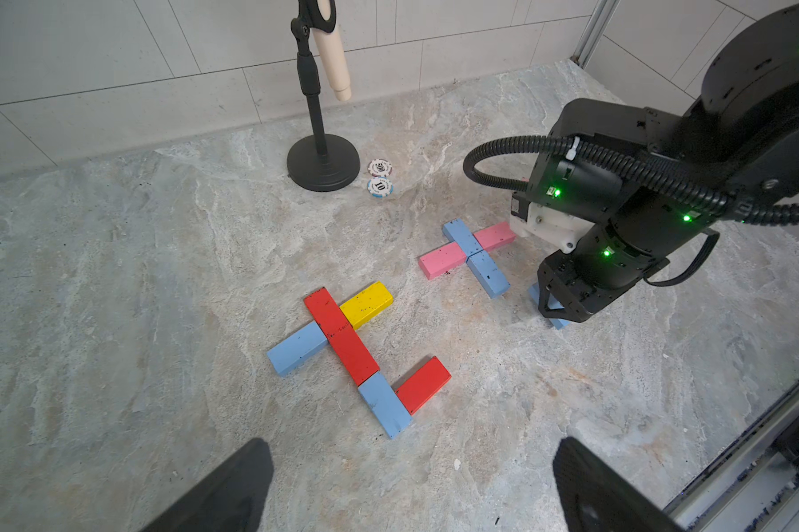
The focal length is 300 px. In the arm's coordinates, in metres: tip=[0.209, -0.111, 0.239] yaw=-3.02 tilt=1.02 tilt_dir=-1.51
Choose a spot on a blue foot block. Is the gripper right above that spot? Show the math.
Blue foot block: at (384, 406)
Spot straight below the gripper: (391, 465)
Offset right in the image: about -0.009 m
Offset up in the image: about 0.049 m
Image right, in the arm's axes = (cos(yaw), sin(yaw)) = (cos(-3.02), sin(-3.02)) = (-0.993, -0.121)
Image up, in the arm's axes = (-sin(yaw), cos(yaw)) = (0.121, -0.993)
Move = offset right * image right + offset up * image up = -0.009 * (-0.993, -0.121) + 0.049 * (0.121, -0.993) = (0.015, -0.048) m
New position = tip + move = (0.209, -0.111) + (0.015, -0.048) = (0.224, -0.159) m
Distance to move = sqrt(0.015^2 + (-0.048)^2) = 0.050 m
Lined up (within 0.02 m)? 0.050 >= 0.02, so no
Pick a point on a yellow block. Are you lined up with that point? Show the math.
Yellow block: at (367, 302)
Spot straight below the gripper: (391, 465)
Offset right in the image: about -0.037 m
Offset up in the image: about 0.160 m
Image right, in the arm's axes = (cos(yaw), sin(yaw)) = (cos(-3.02), sin(-3.02)) = (-0.993, -0.121)
Image up, in the arm's axes = (-sin(yaw), cos(yaw)) = (0.121, -0.993)
Move = offset right * image right + offset up * image up = -0.037 * (-0.993, -0.121) + 0.160 * (0.121, -0.993) = (0.056, -0.154) m
New position = tip + move = (0.209, -0.111) + (0.056, -0.154) = (0.265, -0.265) m
Distance to move = sqrt(0.056^2 + (-0.154)^2) = 0.164 m
Lined up (within 0.02 m)? 0.164 >= 0.02, so no
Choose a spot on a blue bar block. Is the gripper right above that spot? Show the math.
Blue bar block: at (299, 346)
Spot straight below the gripper: (391, 465)
Offset right in the image: about -0.106 m
Offset up in the image: about 0.105 m
Image right, in the arm's axes = (cos(yaw), sin(yaw)) = (cos(-3.02), sin(-3.02)) = (-0.993, -0.121)
Image up, in the arm's axes = (-sin(yaw), cos(yaw)) = (0.121, -0.993)
Move = offset right * image right + offset up * image up = -0.106 * (-0.993, -0.121) + 0.105 * (0.121, -0.993) = (0.118, -0.091) m
New position = tip + move = (0.209, -0.111) + (0.118, -0.091) = (0.327, -0.202) m
Distance to move = sqrt(0.118^2 + (-0.091)^2) = 0.149 m
Lined up (within 0.02 m)? 0.149 >= 0.02, so no
